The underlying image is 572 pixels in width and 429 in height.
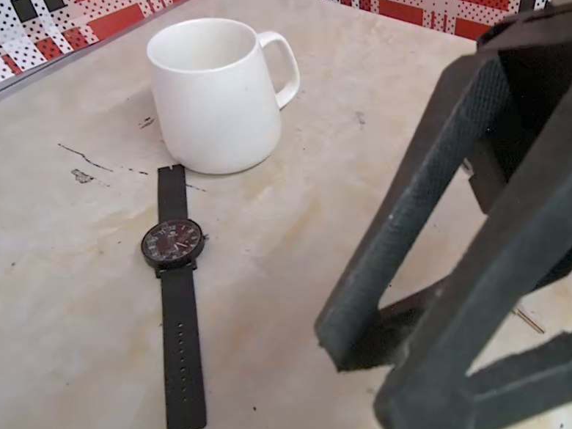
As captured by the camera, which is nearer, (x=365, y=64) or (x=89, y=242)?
(x=89, y=242)

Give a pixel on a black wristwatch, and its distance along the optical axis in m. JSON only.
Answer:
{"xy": [177, 244], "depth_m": 0.375}

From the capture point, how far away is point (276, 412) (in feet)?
0.94

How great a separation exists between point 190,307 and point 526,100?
0.884 ft

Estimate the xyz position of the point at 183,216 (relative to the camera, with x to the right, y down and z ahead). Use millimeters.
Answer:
(-70, 2, 403)

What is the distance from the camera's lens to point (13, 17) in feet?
1.98

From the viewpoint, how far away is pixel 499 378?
87 millimetres

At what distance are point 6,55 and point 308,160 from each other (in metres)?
0.36

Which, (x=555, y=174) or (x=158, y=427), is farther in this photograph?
(x=158, y=427)

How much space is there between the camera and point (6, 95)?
1.817ft

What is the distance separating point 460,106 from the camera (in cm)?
11.7

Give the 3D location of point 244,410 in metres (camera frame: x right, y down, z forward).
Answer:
(-0.019, 0.102, 0.291)

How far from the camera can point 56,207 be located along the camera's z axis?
0.43 meters

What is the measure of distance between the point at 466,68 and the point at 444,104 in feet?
0.04

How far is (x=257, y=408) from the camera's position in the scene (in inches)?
11.42

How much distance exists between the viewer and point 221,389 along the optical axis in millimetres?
302

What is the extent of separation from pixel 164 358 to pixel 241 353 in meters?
0.04

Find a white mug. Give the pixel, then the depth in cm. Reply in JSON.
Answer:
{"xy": [218, 99], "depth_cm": 38.6}

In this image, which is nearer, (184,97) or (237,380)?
(237,380)
